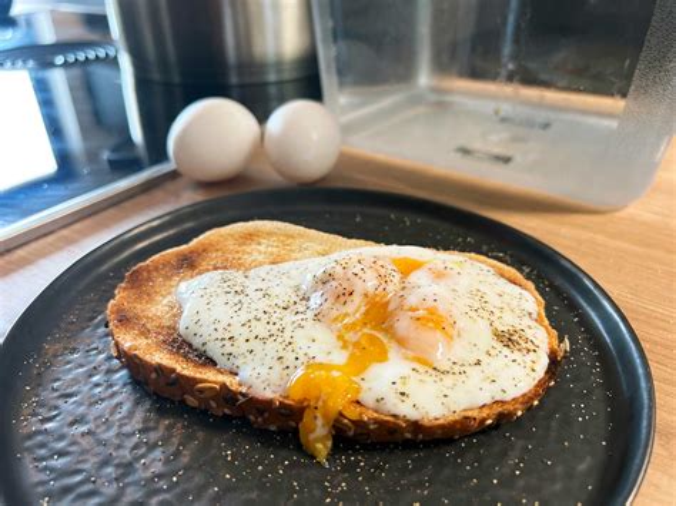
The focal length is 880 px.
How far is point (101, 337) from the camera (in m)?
0.315
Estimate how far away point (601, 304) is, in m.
0.321
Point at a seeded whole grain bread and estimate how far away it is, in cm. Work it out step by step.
Position in the image: (223, 388)
Opposite edges: (111, 302), (544, 392)
Size in pixels = √((544 - 111)² + (392 - 302)²) = 442 px
Real size ≈ 15.1 cm
Depth = focal length × real size / size in pixels = 880 × 15.1 / 442 = 30.1 cm
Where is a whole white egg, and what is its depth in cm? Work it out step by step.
Position in the image: (213, 138)
Opposite edges: (170, 157), (257, 120)
Size in pixels = √((257 - 170)² + (157 - 120)²) = 95 px
Real size ≈ 4.4 cm
Depth = focal length × real size / size in pixels = 880 × 4.4 / 95 = 40.8 cm
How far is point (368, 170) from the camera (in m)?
0.445
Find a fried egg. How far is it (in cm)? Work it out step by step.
Position in the image: (368, 332)
Opposite edges: (180, 324), (545, 341)
Size in pixels = √((545 - 180)² + (341 - 324)²) = 365 px
Real size ≈ 12.2 cm
Depth = focal length × real size / size in pixels = 880 × 12.2 / 365 = 29.4 cm
